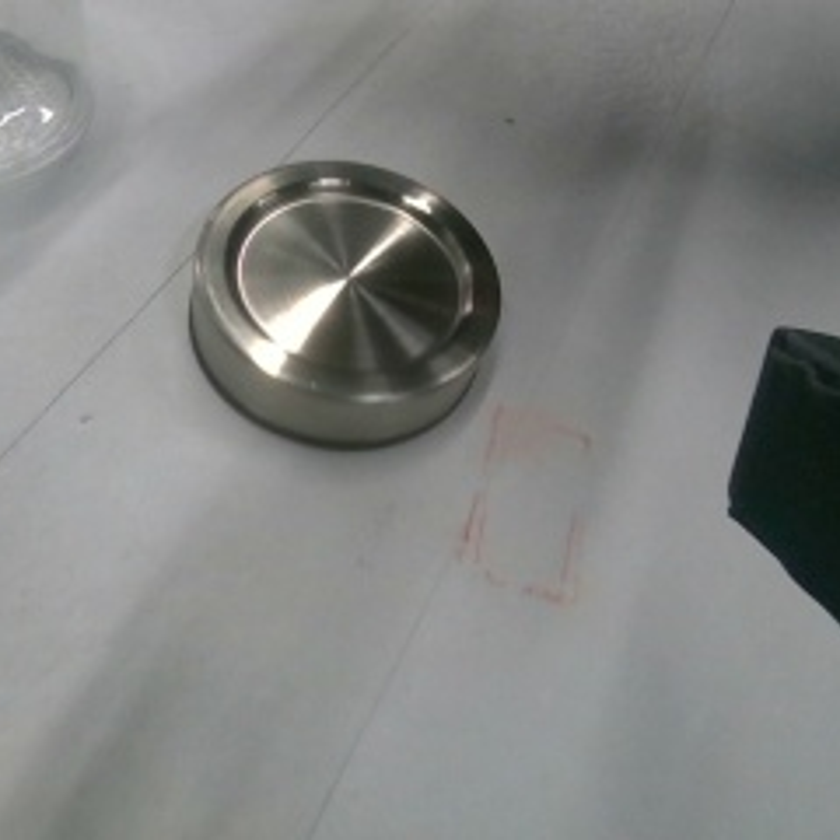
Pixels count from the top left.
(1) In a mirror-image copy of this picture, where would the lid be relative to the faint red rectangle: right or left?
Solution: Right
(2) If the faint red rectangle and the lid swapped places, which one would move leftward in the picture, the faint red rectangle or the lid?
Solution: The faint red rectangle
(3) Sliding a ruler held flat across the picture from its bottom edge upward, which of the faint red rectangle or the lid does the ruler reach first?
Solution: The faint red rectangle
